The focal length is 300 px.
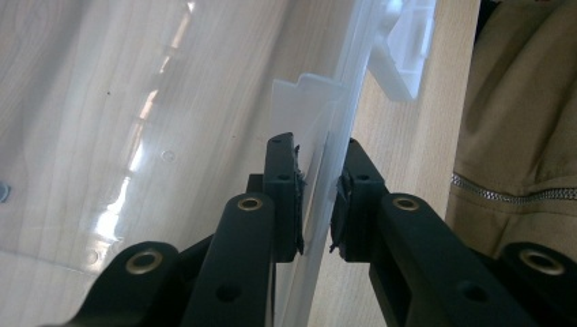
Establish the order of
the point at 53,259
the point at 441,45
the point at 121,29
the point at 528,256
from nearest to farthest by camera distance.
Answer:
the point at 528,256 → the point at 53,259 → the point at 121,29 → the point at 441,45

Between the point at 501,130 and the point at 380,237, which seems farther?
the point at 501,130

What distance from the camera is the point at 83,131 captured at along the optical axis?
0.555ft

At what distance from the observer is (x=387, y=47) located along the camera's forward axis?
3.69 inches

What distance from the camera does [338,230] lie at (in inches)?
2.89

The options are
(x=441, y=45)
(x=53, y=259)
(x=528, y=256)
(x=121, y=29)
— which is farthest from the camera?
(x=441, y=45)

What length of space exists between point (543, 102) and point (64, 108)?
1.042 ft

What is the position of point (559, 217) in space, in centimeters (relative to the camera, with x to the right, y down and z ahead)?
(14.9, 2.9, 16.1)

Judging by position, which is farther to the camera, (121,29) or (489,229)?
(489,229)

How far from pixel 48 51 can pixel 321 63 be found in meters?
0.165

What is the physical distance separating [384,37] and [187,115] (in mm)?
125

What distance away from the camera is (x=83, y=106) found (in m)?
0.171

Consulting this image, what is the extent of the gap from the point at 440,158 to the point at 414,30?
0.285 ft

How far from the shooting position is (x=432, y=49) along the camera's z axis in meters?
0.200

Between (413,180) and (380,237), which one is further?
(413,180)

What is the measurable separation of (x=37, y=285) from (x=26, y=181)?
56mm

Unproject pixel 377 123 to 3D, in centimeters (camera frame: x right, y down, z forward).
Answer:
(5.7, -2.6, 18.8)

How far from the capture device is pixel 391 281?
65mm

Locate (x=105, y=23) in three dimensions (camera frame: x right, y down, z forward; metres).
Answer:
(-0.113, -0.086, 0.181)

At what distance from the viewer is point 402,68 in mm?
119

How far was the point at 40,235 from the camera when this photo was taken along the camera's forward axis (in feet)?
0.519

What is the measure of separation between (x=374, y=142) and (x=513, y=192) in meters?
0.110

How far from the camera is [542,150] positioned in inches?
7.77
